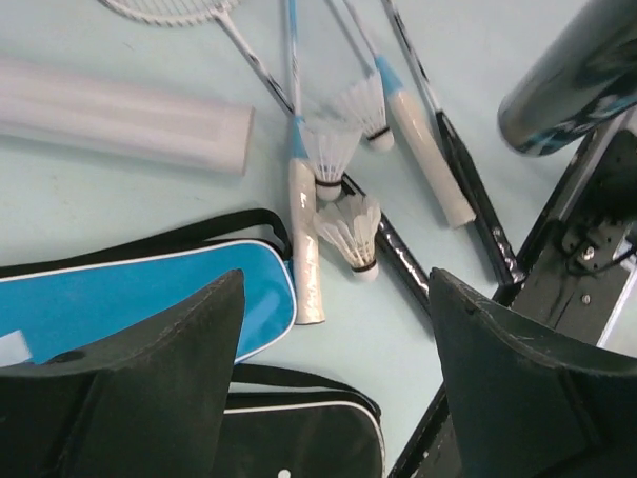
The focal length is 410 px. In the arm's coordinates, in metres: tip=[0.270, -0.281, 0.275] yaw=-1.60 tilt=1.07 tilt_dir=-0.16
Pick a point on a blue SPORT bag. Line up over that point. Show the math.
Blue SPORT bag: pixel (64, 304)
Spot straight below the gripper: (279, 292)
Error right in the image: about -0.180 m
Error up in the image: about -0.010 m
Image right, in the arm's axes = (cos(yaw), sin(yaw)) = (cos(-1.60), sin(-1.60)) = (-0.029, -1.000)
Image up, in the arm's axes = (-sin(yaw), cos(yaw)) = (1.000, -0.029)
Move = error right * image right + error up * image up = -0.180 * (-0.029, -1.000) + (-0.010) * (1.000, -0.029) = (-0.005, 0.180) m
Target = tip + move = (0.270, -0.281) + (-0.005, 0.180) = (0.265, -0.101) m
Length of the move = sqrt((-0.005)^2 + 0.180^2) = 0.180 m
Lined up already (within 0.02 m)? 0.180 >= 0.02, so no
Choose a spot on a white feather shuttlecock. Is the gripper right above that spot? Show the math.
White feather shuttlecock: pixel (331, 140)
Spot straight below the gripper: (279, 292)
Error right in the image: about 0.042 m
Error up in the image: about 0.140 m
Image right, in the arm's axes = (cos(yaw), sin(yaw)) = (cos(-1.60), sin(-1.60)) = (-0.029, -1.000)
Image up, in the arm's axes = (-sin(yaw), cos(yaw)) = (1.000, -0.029)
Move = error right * image right + error up * image up = 0.042 * (-0.029, -1.000) + 0.140 * (1.000, -0.029) = (0.139, -0.046) m
Target = tip + move = (0.270, -0.281) + (0.139, -0.046) = (0.409, -0.327) m
Length of the move = sqrt(0.139^2 + (-0.046)^2) = 0.146 m
Lined up (within 0.02 m)? 0.146 >= 0.02, so no
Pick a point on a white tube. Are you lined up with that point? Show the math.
White tube: pixel (55, 106)
Spot straight below the gripper: (279, 292)
Error right in the image: about -0.188 m
Error up in the image: about 0.149 m
Image right, in the arm's axes = (cos(yaw), sin(yaw)) = (cos(-1.60), sin(-1.60)) = (-0.029, -1.000)
Image up, in the arm's axes = (-sin(yaw), cos(yaw)) = (1.000, -0.029)
Move = error right * image right + error up * image up = -0.188 * (-0.029, -1.000) + 0.149 * (1.000, -0.029) = (0.154, 0.184) m
Target = tip + move = (0.270, -0.281) + (0.154, 0.184) = (0.424, -0.097) m
Length of the move = sqrt(0.154^2 + 0.184^2) = 0.240 m
Lined up (within 0.02 m)? 0.240 >= 0.02, so no
